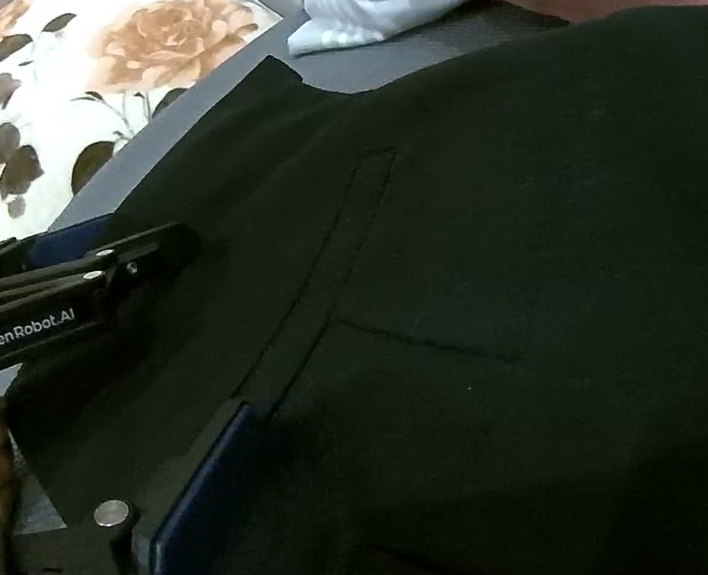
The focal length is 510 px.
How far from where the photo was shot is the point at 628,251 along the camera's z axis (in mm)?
82

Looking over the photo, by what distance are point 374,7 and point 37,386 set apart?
28.5cm

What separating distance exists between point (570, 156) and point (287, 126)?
0.15 metres

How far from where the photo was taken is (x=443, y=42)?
0.890ft

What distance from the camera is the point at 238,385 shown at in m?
0.14

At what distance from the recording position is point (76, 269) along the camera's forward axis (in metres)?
0.16

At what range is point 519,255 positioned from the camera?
101mm

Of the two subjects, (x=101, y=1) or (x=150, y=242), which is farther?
(x=101, y=1)

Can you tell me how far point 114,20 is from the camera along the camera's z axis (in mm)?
458

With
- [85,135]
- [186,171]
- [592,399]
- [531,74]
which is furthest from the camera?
[85,135]

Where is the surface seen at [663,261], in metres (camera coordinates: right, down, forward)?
(0.052, -0.004, 0.076)

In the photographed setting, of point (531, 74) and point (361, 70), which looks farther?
point (361, 70)

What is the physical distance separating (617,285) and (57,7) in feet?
2.07

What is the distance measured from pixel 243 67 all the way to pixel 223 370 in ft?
1.05

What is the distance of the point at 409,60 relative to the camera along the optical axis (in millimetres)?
275

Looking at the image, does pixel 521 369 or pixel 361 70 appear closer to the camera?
pixel 521 369

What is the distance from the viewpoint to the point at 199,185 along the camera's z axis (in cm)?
22.4

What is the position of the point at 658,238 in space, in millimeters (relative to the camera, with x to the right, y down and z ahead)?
(53, -8, 78)

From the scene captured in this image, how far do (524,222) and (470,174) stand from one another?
2.3 centimetres

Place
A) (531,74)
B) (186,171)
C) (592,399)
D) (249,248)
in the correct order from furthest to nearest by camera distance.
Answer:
(186,171), (249,248), (531,74), (592,399)

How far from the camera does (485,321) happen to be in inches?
4.00

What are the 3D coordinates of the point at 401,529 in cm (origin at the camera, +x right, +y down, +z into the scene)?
(0.8, 4.7, 9.1)

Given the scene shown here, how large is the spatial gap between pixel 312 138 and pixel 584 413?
0.492 feet
